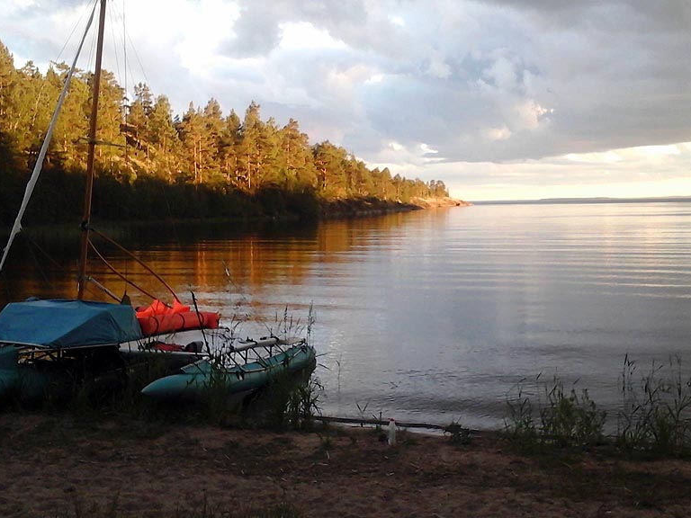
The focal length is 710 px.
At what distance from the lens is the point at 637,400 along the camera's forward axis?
12.2m

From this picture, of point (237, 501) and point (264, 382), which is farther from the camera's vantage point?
point (264, 382)

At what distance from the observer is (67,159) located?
6247cm

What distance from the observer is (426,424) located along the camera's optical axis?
9.72m

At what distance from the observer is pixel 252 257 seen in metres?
40.1

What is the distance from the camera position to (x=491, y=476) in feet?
24.3

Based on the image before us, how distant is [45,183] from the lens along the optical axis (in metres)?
59.3

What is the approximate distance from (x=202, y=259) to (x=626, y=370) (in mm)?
27816

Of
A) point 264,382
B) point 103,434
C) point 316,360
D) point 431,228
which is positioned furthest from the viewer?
point 431,228

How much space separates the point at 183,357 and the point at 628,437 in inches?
266

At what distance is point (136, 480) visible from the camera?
7.34 m

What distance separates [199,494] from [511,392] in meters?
7.49

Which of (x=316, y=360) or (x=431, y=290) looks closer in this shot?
(x=316, y=360)

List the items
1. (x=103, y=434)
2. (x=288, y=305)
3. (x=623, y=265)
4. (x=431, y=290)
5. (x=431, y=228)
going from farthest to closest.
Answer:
(x=431, y=228)
(x=623, y=265)
(x=431, y=290)
(x=288, y=305)
(x=103, y=434)

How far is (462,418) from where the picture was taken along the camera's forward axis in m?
11.5

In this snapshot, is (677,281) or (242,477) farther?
(677,281)

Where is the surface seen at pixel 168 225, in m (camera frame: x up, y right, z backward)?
(3.33, -17.42, -71.51)

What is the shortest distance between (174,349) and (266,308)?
10008 millimetres

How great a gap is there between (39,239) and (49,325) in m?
44.4

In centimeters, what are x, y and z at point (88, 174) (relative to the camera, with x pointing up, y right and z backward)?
(154, -465, -1319)

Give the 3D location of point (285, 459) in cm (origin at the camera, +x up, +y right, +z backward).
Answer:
(-225, -67, -808)

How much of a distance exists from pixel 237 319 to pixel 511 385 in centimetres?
911

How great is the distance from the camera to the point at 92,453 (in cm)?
817
